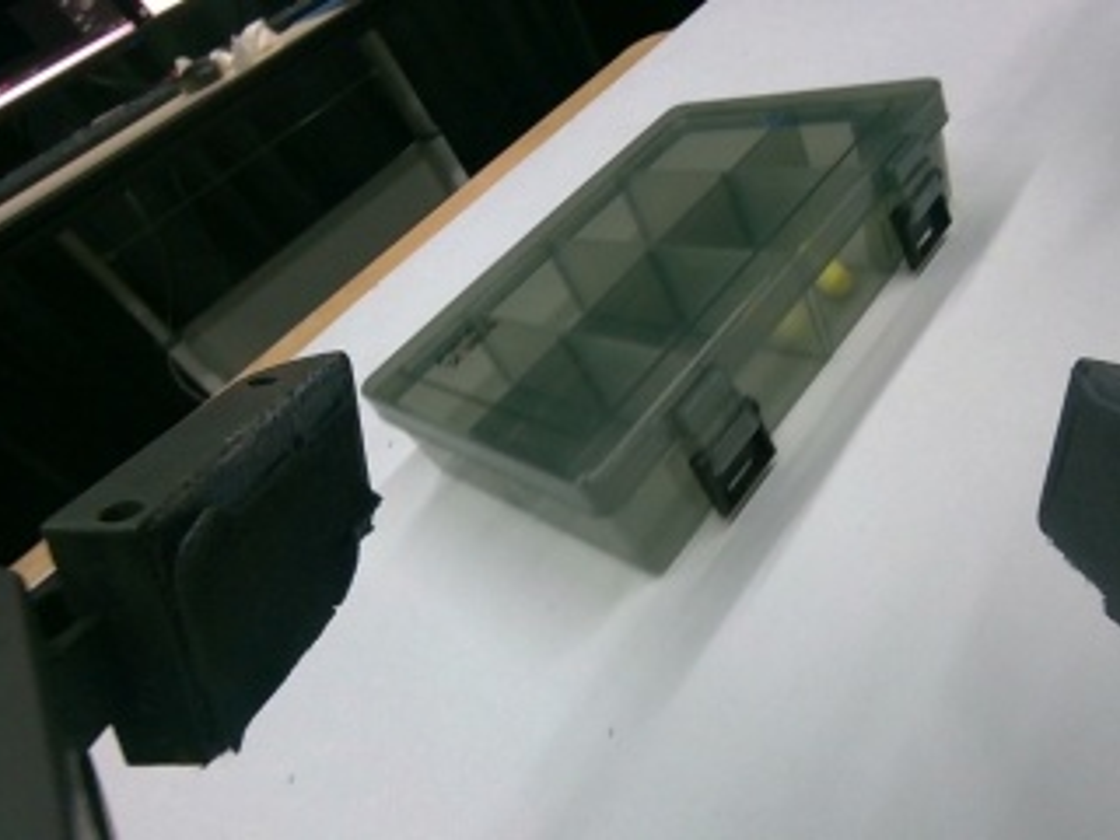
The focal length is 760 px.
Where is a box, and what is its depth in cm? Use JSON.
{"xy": [680, 288], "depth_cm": 27.5}
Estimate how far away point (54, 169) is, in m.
1.18
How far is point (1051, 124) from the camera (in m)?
0.30
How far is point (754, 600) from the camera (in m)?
0.20
